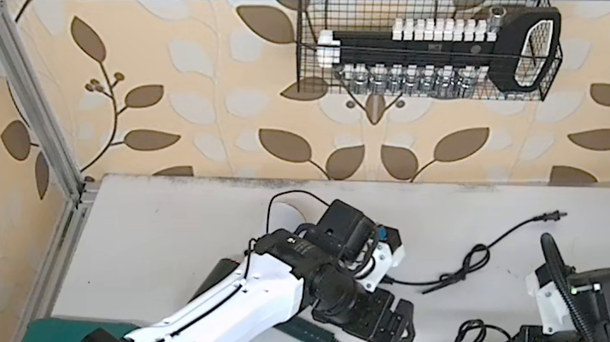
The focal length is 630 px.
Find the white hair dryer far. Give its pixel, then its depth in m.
(478, 257), 1.112 m
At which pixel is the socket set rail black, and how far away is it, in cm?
(516, 46), 85.2 cm
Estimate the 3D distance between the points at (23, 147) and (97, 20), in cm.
28.1
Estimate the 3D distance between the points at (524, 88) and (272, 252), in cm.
48.9
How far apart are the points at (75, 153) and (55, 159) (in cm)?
3.7
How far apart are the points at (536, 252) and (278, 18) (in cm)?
59.5
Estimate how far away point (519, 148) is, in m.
1.201
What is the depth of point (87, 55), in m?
1.052
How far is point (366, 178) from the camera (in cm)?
126.7
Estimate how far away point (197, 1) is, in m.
0.975
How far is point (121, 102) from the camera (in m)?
1.129
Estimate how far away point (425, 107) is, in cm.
113.0
